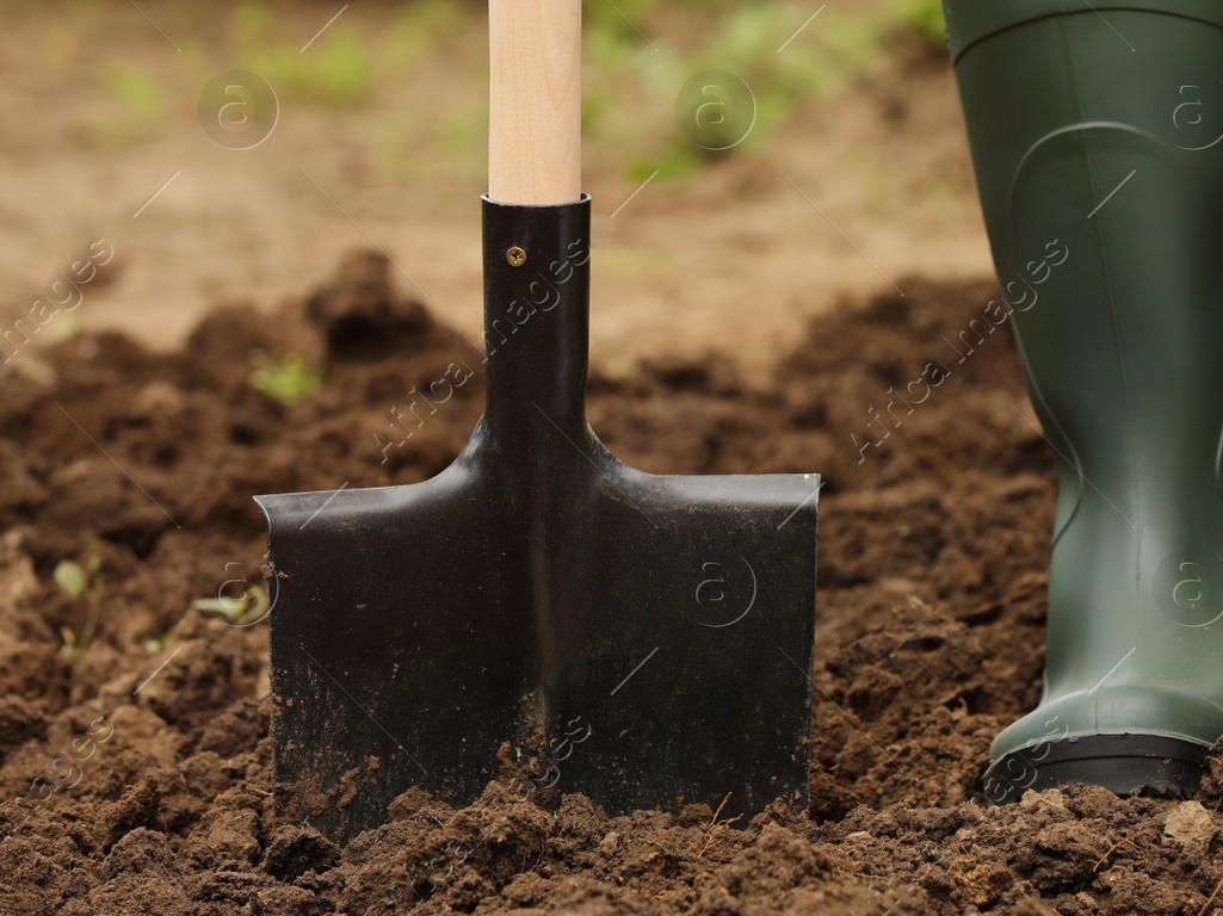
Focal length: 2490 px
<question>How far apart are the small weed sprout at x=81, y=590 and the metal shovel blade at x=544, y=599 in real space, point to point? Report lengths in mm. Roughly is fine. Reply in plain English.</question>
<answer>Looks like 366 millimeters.</answer>
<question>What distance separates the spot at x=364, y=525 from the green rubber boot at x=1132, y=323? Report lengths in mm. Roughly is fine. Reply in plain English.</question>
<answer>That's roughly 315 millimeters.</answer>
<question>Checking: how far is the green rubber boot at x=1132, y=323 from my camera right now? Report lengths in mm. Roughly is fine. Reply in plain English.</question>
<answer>Around 1007 millimeters.</answer>
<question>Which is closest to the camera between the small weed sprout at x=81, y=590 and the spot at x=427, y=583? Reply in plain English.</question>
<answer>That would be the spot at x=427, y=583.</answer>
